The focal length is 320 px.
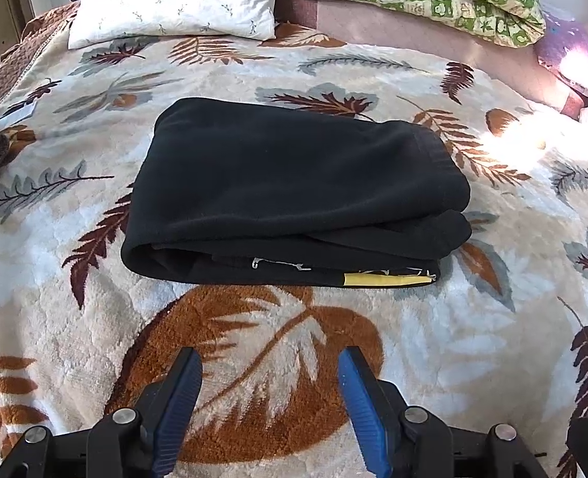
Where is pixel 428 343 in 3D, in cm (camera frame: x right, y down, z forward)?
(8.2, 6.1, 17.2)

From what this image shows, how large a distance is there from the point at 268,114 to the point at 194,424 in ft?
0.652

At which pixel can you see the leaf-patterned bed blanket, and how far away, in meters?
(263, 345), 0.160 meters

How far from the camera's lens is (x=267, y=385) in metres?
0.148

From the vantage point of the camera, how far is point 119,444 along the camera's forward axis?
0.055 meters

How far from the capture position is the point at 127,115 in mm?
280

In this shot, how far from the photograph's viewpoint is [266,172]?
0.187m

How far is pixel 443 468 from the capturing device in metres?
0.052

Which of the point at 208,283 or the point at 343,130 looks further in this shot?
the point at 343,130

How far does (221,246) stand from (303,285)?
5.6cm

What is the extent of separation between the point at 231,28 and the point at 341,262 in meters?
0.464

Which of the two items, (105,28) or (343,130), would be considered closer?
(343,130)

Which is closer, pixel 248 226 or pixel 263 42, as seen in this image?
pixel 248 226

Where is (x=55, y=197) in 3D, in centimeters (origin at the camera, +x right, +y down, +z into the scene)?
(-19.7, -4.0, 21.1)

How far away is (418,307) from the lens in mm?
188

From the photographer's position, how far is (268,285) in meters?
0.184

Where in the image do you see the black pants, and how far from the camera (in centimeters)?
[290, 195], 17.6 centimeters

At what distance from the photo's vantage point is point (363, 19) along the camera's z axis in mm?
505

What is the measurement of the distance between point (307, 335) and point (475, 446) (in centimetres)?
11.3
